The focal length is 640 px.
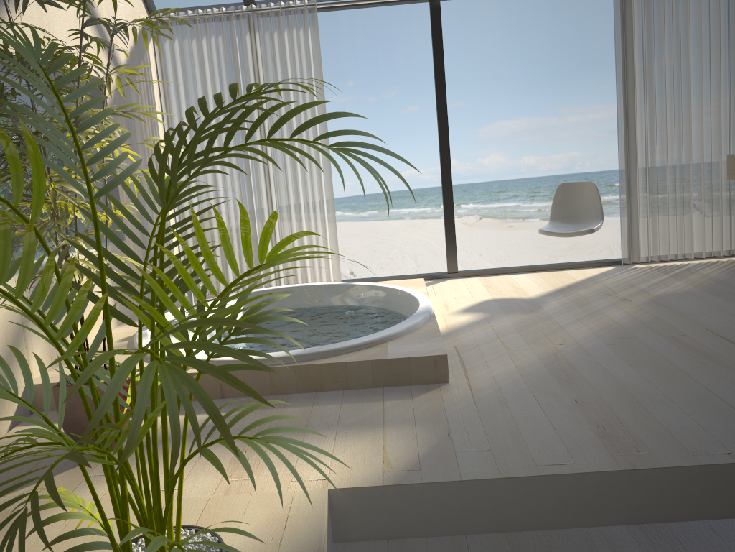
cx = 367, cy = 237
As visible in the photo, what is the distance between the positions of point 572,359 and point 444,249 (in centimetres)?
1238

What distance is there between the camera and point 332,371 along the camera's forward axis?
2697 mm

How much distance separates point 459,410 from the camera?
2.40 metres

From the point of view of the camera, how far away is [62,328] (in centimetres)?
106

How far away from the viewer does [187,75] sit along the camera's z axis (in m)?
4.60

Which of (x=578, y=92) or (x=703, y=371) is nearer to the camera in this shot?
(x=703, y=371)

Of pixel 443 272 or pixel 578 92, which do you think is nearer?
pixel 443 272

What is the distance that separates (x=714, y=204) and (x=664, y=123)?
713 mm

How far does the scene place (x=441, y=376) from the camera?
2.69 meters

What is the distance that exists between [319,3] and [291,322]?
7.41 ft

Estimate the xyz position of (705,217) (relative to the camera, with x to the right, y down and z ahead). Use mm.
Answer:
(2467, -149, 4641)

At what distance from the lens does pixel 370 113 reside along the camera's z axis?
48.4 ft

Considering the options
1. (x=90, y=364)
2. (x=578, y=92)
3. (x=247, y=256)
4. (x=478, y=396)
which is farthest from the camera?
(x=578, y=92)

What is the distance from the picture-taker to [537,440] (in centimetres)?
210

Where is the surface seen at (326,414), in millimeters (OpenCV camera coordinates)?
(-158, 685, 2468)

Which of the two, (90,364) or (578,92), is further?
(578,92)

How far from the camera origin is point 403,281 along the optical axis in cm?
425

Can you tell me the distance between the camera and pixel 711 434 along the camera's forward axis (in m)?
2.05

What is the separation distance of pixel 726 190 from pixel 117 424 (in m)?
4.72

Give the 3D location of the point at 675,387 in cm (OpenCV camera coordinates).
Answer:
(119, 57, 245)

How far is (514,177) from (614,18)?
10451 mm

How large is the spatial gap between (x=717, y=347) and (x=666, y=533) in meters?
1.28

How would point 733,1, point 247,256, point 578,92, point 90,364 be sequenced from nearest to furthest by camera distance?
point 90,364, point 247,256, point 733,1, point 578,92
